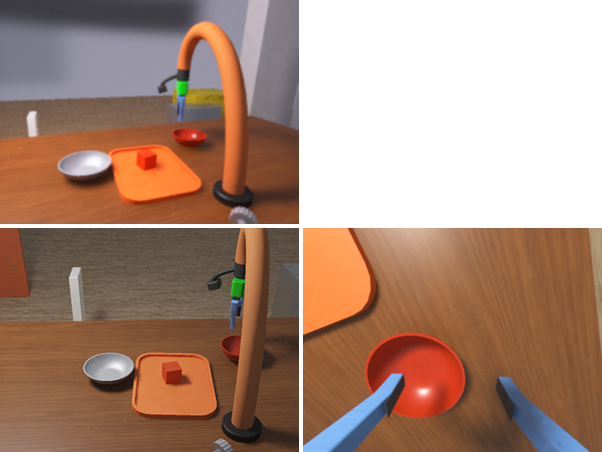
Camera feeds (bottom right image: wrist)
Relative to the camera, is point column 373, row 440 nearer than the bowl located at column 421, row 371? (yes/no)

No

Relative to the camera, is point column 475, row 363 nearer than point column 496, row 247? (yes/no)

No

Relative to the camera, is point column 482, row 422 nearer than point column 490, row 275? (yes/no)

No

Relative to the camera, is point column 351, row 389 nearer than point column 486, row 242? (yes/no)

No

What's the distance between the bowl located at column 421, row 371 and point column 490, row 275? Answer in centimeters.

17.0cm

